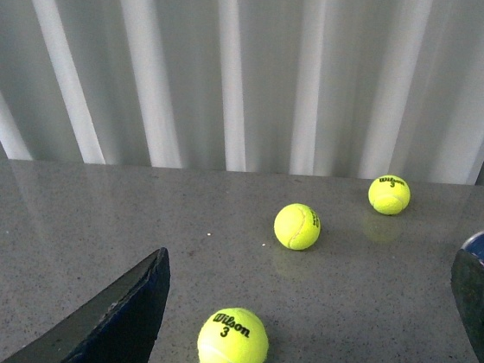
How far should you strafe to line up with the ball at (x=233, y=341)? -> Looks like 4.7 centimetres left.
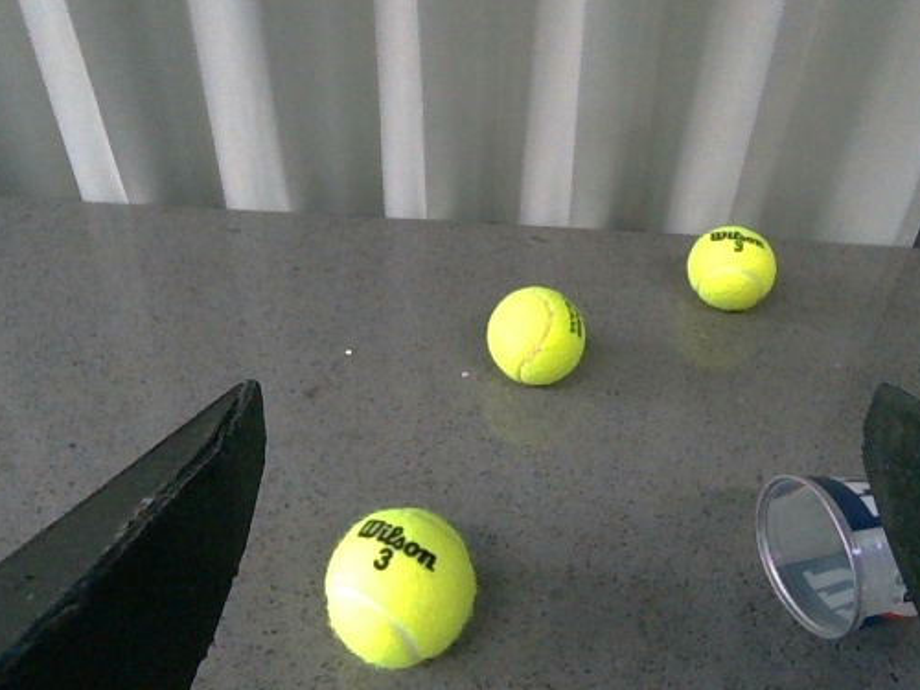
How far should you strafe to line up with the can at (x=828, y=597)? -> Looks like 16.7 centimetres right.
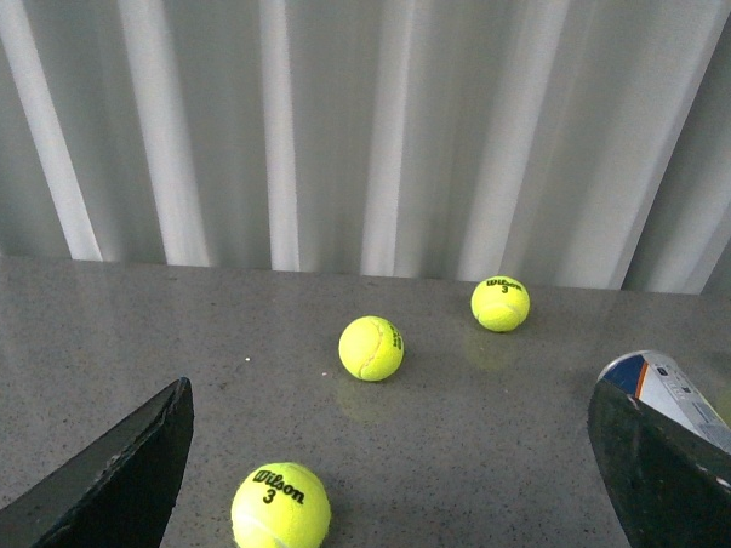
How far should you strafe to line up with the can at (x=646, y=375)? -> Looks like 24.6 centimetres right.
